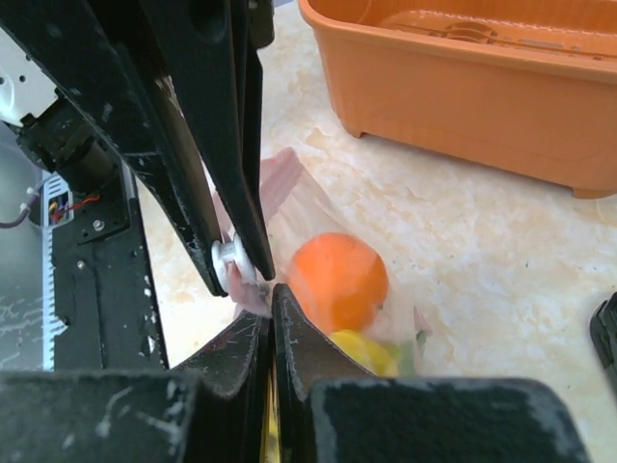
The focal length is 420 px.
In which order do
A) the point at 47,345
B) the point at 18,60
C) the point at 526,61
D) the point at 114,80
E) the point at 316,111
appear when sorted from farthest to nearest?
1. the point at 316,111
2. the point at 47,345
3. the point at 18,60
4. the point at 526,61
5. the point at 114,80

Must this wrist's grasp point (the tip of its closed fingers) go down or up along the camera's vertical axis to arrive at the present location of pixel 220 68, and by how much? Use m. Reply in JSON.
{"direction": "up", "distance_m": 0.057}

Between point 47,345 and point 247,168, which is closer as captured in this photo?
point 247,168

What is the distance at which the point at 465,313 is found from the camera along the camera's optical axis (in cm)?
39.3

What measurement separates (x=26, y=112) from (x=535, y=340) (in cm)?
53.3

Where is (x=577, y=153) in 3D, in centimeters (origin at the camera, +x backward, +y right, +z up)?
(-37.9, 23.7, 6.8)

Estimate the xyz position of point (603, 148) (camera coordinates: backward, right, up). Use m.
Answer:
(-0.363, 0.247, 0.070)

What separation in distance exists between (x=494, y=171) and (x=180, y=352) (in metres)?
0.39

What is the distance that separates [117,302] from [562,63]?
46.6 centimetres

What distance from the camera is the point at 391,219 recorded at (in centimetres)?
45.8

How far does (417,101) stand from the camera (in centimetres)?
41.3

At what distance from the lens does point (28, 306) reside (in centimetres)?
46.5

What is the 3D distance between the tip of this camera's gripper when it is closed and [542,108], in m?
0.31

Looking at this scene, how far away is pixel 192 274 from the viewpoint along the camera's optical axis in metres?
0.46

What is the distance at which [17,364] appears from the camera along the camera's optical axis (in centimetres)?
42.6

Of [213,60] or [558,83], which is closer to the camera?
[213,60]

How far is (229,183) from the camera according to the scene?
0.11 meters

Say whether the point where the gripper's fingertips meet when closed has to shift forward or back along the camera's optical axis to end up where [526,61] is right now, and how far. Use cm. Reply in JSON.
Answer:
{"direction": "forward", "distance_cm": 16.9}

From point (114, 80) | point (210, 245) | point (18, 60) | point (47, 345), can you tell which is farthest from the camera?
point (47, 345)

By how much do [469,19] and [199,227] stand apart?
0.59 metres

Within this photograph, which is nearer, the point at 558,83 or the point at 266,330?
the point at 266,330

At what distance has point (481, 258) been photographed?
16.50 inches

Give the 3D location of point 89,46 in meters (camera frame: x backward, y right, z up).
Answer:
(-0.080, -0.044, 0.037)

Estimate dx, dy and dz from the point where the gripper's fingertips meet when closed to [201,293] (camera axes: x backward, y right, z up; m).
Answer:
(-0.298, -0.105, -0.046)

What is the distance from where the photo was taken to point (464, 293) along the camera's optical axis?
1.322ft

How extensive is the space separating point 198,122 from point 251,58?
0.05 metres

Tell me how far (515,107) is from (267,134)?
30.2 cm
